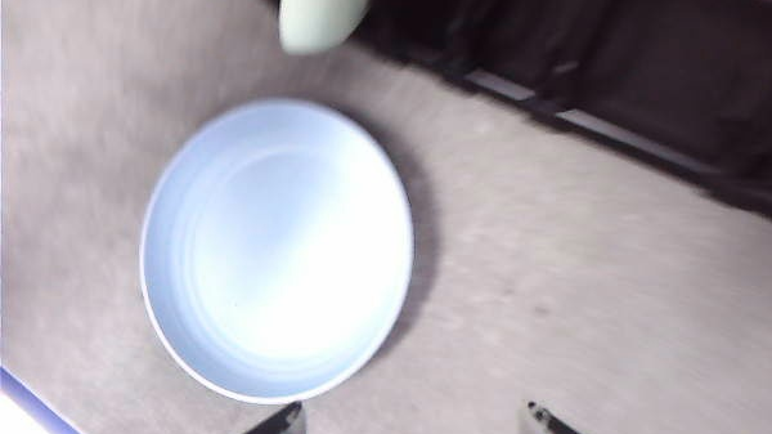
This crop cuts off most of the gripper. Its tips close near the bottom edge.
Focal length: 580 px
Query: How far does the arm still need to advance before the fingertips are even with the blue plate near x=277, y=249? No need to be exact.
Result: 28 centimeters.
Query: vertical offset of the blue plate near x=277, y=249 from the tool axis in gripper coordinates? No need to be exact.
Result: 4 centimeters down.
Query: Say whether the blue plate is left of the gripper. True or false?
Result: True.
